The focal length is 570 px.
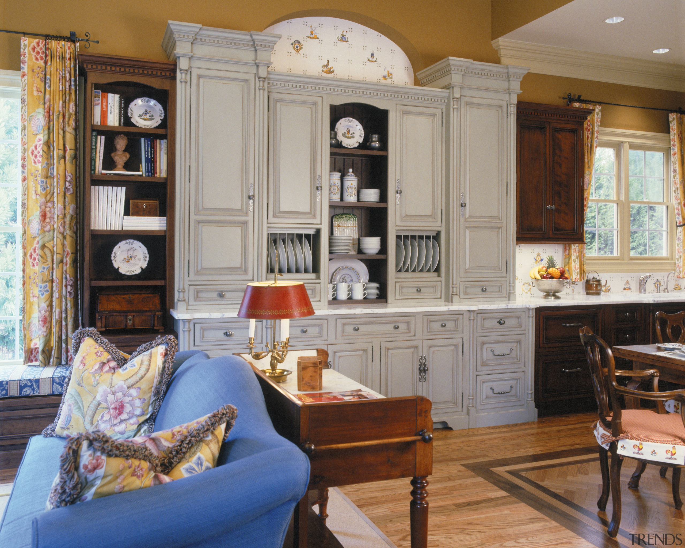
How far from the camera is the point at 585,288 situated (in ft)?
17.5

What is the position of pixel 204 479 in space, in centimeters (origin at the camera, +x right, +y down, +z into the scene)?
(-32, 47, 131)

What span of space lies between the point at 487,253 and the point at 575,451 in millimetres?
1561

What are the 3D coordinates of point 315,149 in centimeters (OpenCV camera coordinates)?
(-19, -88, 405)

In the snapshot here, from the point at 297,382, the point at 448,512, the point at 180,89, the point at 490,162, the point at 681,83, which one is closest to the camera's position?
the point at 297,382

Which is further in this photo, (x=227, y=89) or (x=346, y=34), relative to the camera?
(x=346, y=34)

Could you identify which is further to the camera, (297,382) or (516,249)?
(516,249)

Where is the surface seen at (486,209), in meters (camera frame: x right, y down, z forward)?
(1.12, -0.51, 4.46)

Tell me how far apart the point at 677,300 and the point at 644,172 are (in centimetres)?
165

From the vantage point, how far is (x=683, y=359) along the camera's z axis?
9.66 feet

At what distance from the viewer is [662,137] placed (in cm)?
582

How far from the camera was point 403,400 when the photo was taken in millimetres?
1940

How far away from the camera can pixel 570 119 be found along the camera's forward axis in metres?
5.02

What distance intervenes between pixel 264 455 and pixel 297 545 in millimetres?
598

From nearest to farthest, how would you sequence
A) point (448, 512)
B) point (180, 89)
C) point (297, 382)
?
1. point (297, 382)
2. point (448, 512)
3. point (180, 89)

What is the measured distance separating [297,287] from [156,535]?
1.18m

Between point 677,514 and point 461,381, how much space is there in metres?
1.71

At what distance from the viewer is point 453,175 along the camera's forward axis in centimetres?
436

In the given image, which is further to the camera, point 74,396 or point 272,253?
point 272,253

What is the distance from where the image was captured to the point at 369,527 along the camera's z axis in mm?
2680

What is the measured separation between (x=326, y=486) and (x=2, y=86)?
3491 millimetres

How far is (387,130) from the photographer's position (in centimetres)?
426

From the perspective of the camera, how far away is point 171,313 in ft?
12.2
